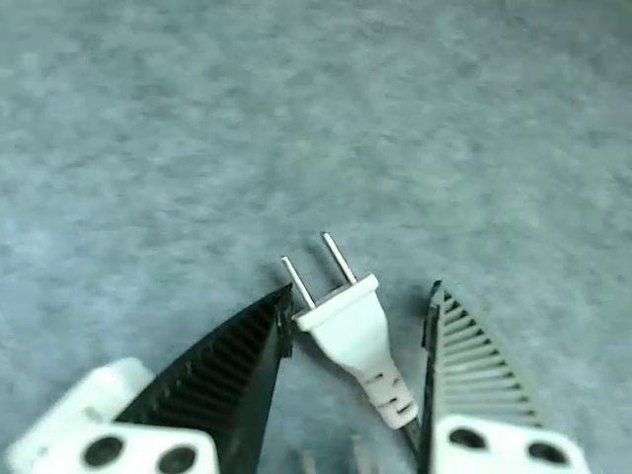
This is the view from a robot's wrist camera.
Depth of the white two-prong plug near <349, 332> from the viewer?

4.6 inches

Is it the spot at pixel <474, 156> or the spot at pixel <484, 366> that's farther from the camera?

The spot at pixel <474, 156>

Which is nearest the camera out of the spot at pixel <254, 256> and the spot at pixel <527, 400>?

The spot at pixel <527, 400>

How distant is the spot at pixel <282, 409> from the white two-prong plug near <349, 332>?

1.2 inches

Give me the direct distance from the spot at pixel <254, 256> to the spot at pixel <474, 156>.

2.9 inches

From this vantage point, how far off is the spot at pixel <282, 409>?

4.9 inches

